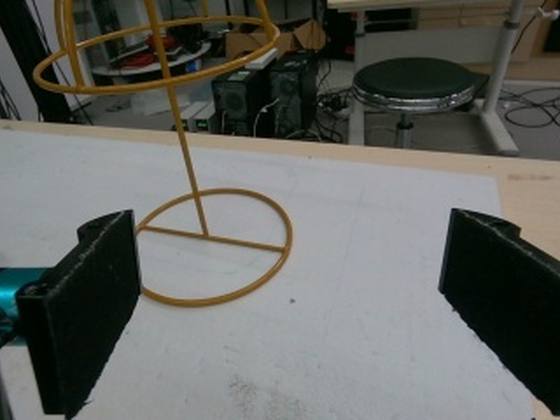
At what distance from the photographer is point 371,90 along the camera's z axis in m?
1.048

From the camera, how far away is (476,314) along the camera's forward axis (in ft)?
0.299

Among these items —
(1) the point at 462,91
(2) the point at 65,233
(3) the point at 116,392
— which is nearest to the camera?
(3) the point at 116,392

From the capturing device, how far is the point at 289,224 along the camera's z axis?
1.173ft

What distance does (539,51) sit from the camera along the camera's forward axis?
2116 millimetres

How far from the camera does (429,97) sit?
996 mm

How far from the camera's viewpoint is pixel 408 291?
0.294 metres

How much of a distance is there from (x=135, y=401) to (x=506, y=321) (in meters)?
0.230

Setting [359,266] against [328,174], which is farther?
[328,174]

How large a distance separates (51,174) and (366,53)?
1.519m

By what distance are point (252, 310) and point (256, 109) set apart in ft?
4.983

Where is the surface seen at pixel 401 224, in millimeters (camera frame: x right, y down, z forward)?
(109, 13, 354)

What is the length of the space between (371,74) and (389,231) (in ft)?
2.919

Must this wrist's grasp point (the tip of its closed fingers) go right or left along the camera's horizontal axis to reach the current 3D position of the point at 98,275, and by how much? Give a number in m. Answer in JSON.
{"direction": "left", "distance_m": 0.036}

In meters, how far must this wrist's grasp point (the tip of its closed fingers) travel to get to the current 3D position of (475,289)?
0.051

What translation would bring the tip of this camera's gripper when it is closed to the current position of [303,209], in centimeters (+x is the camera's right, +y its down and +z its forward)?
(2.3, -0.7, 27.1)

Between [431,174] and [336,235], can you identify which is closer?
[336,235]

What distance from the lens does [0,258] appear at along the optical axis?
1.169 feet

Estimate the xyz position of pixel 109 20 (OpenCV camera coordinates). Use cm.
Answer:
(-123.2, -137.4, 264.4)

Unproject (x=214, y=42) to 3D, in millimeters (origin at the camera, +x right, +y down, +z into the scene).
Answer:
(-505, -1283, 2881)

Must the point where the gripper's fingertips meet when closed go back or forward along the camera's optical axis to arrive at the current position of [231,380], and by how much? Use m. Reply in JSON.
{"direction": "forward", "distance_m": 0.132}

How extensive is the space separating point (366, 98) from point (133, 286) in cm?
105.7

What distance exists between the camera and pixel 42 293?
0.057m

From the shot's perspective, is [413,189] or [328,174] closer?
[413,189]

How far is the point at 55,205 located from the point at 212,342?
28.4 centimetres

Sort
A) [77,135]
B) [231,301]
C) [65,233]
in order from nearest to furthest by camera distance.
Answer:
[231,301] < [65,233] < [77,135]

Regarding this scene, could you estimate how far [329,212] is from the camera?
37.5 centimetres
